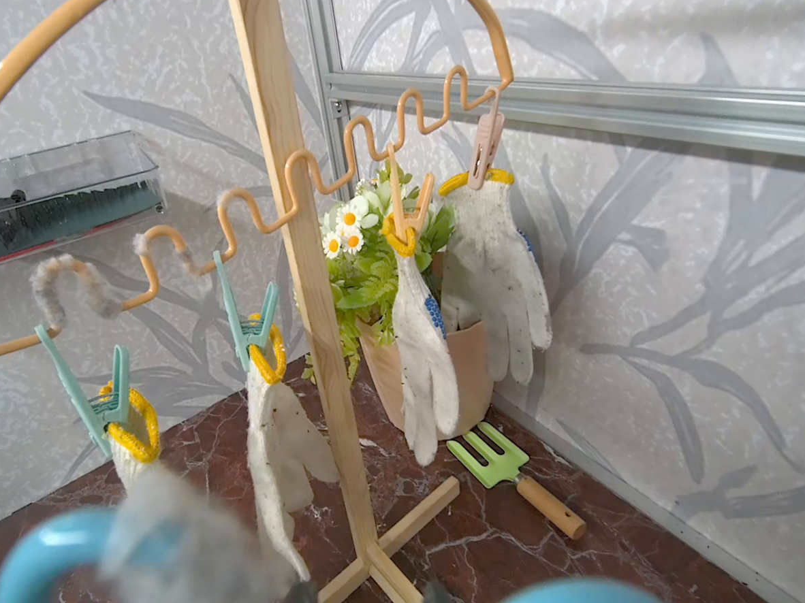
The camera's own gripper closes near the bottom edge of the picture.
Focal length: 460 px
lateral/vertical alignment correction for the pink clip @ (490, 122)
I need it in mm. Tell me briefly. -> Just 99 mm right and 68 mm up.
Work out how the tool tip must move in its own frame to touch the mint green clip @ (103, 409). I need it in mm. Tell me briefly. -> Move 140 mm left, 52 mm down and 140 mm forward.
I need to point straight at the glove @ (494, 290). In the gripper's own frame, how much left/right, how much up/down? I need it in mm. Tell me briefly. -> Go 127 mm right and 76 mm down.
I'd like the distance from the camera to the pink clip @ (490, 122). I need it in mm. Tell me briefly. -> 370 mm or so.
